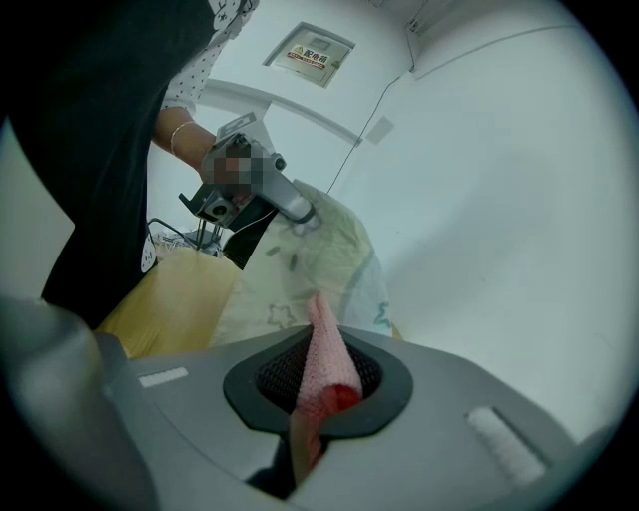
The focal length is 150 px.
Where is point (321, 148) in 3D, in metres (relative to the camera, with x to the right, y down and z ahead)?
(0.008, -0.706, 0.906)

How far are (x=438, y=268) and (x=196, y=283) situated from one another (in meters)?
0.560

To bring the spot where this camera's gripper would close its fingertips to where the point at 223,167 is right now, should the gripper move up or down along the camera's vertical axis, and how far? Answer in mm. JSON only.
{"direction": "up", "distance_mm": 152}

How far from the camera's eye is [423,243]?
0.412m

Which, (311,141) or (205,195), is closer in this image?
(205,195)

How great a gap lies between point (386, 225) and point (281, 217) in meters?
0.541

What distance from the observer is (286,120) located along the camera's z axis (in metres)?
0.788

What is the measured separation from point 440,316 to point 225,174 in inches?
19.59

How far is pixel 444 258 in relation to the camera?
0.335 m

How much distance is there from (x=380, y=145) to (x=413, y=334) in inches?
41.21

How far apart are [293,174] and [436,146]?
83.6cm

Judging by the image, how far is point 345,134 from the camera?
0.872 meters

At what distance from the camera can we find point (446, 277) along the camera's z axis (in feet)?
1.033

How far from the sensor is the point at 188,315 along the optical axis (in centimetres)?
17.3

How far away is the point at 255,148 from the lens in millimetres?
141

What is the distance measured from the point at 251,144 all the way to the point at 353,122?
104.5 cm

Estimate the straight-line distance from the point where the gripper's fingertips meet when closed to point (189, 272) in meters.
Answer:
0.287

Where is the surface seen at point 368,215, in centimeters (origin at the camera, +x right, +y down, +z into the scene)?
(24.0, -18.4, 72.1)

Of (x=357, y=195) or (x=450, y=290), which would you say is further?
(x=357, y=195)

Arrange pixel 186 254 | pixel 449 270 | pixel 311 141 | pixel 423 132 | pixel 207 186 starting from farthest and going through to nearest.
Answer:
1. pixel 311 141
2. pixel 423 132
3. pixel 449 270
4. pixel 186 254
5. pixel 207 186

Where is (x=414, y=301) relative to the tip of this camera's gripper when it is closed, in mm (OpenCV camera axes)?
(275, 90, 271)

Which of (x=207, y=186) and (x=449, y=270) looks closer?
(x=207, y=186)

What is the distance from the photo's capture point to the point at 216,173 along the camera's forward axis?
0.144 metres

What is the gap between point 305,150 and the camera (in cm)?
89.5

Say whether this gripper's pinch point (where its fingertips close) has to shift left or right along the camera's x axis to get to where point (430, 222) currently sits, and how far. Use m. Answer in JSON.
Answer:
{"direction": "right", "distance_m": 0.351}

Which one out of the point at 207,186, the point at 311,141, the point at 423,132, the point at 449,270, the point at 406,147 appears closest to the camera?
the point at 207,186

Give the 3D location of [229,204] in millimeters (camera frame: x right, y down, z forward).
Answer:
(-114, -60, 166)
